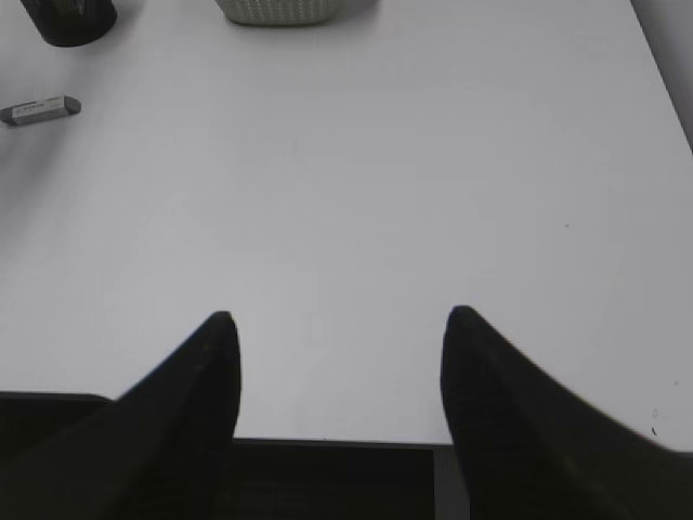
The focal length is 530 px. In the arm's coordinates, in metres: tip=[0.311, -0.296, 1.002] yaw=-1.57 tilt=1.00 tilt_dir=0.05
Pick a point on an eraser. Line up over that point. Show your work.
Eraser: pixel (54, 107)
Spot straight below the gripper: (367, 493)
Error right in the picture ≈ -0.259 m
Error up in the picture ≈ 0.309 m
Picture right, in the arm's axes = (cos(yaw), sin(yaw)) = (cos(-1.57), sin(-1.57)) = (0.001, -1.000)
Picture up, in the arm's axes = (-sin(yaw), cos(yaw)) = (1.000, 0.001)
Move = error right × picture right + error up × picture up = -0.259 × (0.001, -1.000) + 0.309 × (1.000, 0.001) = (0.309, 0.259) m
Target = tip + move = (0.311, -0.296) + (0.309, 0.259) = (0.620, -0.037) m
Length of the move = √(0.309² + 0.259²) = 0.403 m
Lined up before moving (within 0.02 m)? 0.403 ≥ 0.02, so no
